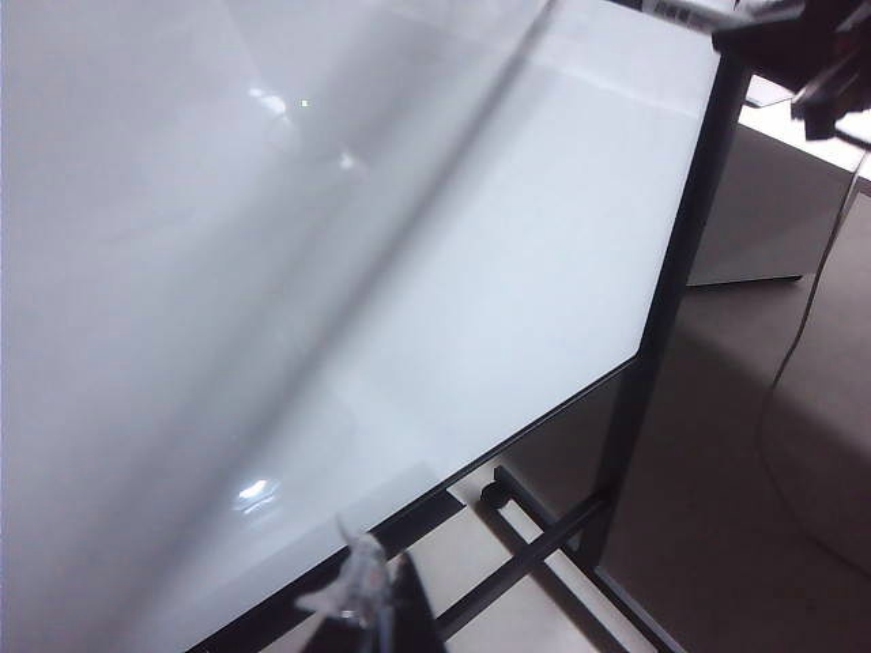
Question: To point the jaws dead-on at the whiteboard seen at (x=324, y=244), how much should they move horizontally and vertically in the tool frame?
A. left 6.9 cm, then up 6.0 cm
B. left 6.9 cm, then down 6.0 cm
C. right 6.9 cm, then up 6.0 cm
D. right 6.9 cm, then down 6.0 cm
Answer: B

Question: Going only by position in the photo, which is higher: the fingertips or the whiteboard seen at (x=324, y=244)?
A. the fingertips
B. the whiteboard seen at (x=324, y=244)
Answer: B

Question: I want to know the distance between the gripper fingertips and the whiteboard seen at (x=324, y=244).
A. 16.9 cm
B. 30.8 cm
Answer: B

